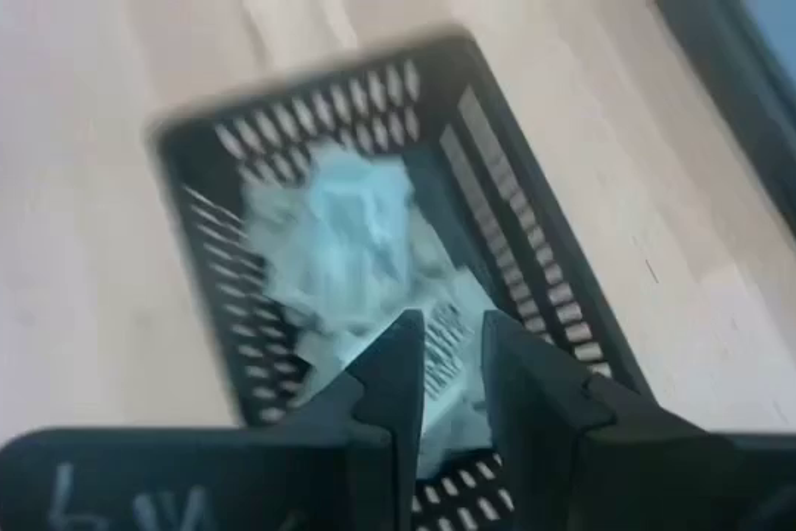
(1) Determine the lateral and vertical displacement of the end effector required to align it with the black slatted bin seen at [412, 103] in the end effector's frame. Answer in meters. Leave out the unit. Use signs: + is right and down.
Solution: (-0.01, -0.05)
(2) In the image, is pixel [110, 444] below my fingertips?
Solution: Yep
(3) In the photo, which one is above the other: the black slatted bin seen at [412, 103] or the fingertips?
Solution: The black slatted bin seen at [412, 103]
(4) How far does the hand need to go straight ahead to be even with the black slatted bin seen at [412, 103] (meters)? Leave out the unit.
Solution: 0.10
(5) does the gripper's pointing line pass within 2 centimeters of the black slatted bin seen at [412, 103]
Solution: Nope
